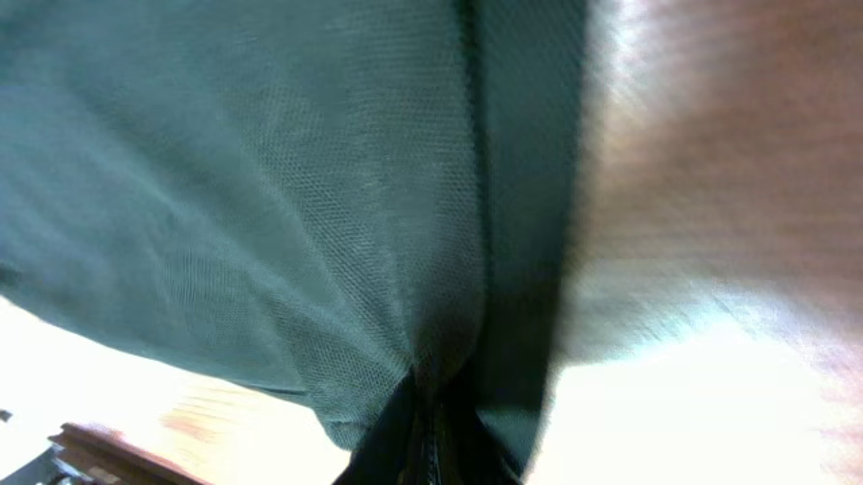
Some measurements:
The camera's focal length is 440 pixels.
How far should the hand move laterally to line up with the grey-blue garment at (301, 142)?
A. 0.03 m left
B. 0.03 m right
A
For this image, determine the depth of the grey-blue garment.
A. 0.10 m
B. 0.06 m
A
